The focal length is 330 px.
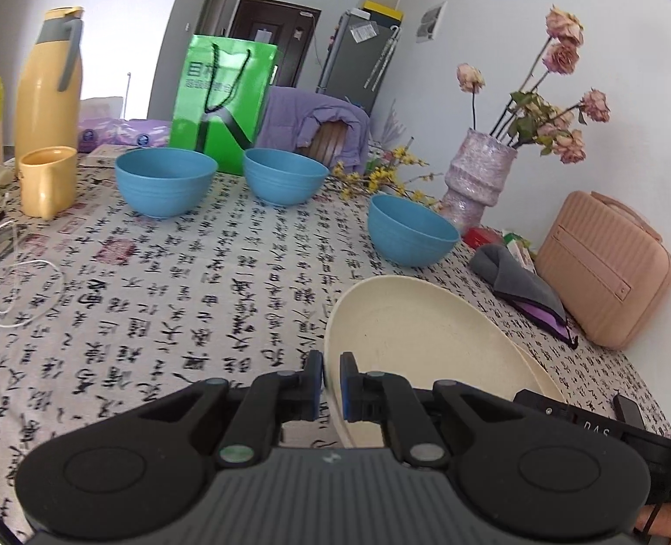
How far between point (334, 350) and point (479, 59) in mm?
1700

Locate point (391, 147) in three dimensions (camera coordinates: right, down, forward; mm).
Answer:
(399, -892, 2183)

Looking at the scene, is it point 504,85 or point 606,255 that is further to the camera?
point 504,85

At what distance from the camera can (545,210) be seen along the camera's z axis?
84.5 cm

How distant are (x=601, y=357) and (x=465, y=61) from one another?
5.255ft

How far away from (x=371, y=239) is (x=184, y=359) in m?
0.32

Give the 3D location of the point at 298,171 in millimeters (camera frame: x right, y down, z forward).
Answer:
(-68, -187, 579)

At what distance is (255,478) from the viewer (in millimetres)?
50

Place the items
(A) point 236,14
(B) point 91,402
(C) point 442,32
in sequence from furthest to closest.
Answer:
(A) point 236,14
(C) point 442,32
(B) point 91,402

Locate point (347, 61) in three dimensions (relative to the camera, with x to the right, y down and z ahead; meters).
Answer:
(0.115, -1.978, 2.589)

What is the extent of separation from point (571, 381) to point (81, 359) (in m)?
0.56

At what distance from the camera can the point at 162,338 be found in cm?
23.5

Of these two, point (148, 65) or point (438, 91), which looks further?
point (148, 65)

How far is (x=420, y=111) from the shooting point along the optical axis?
1.85m

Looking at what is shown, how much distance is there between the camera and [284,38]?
146.49 inches

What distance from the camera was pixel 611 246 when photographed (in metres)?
0.45

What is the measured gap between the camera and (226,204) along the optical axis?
479mm

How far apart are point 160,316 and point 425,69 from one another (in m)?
2.28

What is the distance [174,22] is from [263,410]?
3.12 m

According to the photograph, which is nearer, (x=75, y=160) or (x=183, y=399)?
(x=183, y=399)

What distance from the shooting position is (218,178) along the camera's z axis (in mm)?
562

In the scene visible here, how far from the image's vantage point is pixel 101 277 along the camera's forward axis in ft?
0.86

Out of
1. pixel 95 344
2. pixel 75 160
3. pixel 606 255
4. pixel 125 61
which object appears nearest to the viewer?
pixel 95 344
